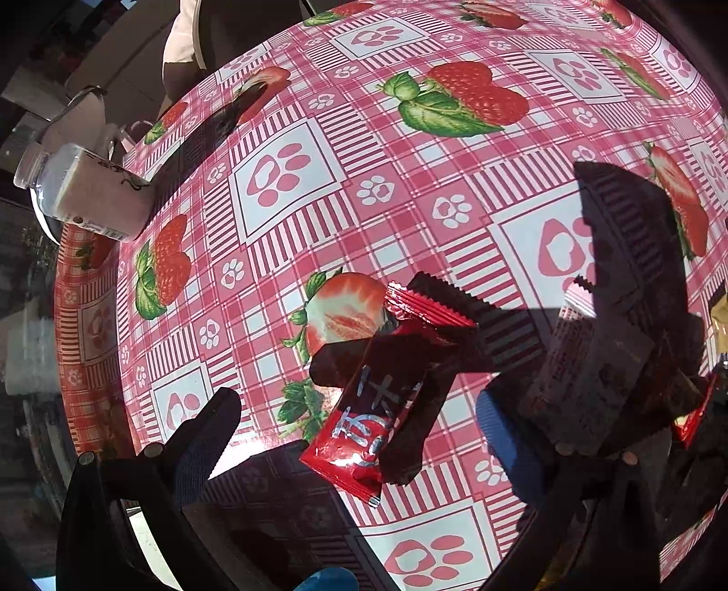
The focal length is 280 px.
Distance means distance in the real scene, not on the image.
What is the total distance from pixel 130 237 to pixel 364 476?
0.926 feet

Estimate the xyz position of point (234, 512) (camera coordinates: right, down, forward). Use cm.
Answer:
(-8.1, 13.3, 13.3)

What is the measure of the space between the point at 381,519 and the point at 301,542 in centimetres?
5.5

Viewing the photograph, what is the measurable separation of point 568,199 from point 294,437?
18.7 cm

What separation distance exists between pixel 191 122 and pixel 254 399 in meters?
0.293

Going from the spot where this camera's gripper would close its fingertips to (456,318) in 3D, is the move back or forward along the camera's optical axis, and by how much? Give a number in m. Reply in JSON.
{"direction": "back", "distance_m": 0.025}

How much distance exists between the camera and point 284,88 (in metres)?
0.174

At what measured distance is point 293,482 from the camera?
4.92 inches

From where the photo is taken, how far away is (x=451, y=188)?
123mm

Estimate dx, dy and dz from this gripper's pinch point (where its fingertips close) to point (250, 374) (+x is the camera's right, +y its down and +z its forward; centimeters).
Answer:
(-5.8, 0.0, 0.9)

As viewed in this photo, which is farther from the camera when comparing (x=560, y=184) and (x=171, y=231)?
(x=171, y=231)

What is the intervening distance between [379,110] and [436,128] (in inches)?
1.58

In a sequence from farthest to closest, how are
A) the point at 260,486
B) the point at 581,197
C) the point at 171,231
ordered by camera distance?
the point at 171,231
the point at 260,486
the point at 581,197

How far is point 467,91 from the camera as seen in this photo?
129 mm

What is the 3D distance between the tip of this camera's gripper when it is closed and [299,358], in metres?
0.031

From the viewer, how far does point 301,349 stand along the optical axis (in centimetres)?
13.3

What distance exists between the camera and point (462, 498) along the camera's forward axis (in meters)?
0.101

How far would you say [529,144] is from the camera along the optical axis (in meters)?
0.115

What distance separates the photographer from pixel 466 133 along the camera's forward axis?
0.126 m

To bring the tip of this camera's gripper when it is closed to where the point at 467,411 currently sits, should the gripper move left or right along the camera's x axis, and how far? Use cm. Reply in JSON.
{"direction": "right", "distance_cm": 4.7}

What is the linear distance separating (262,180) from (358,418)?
0.486 feet

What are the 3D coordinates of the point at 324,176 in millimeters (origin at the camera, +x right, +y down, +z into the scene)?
(-19, -74, 143)

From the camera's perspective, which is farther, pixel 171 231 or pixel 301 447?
pixel 171 231

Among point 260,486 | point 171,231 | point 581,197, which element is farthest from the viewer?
point 171,231

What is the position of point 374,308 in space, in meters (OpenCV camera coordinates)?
(0.007, 0.000, 0.125)

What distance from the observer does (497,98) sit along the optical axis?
122 millimetres
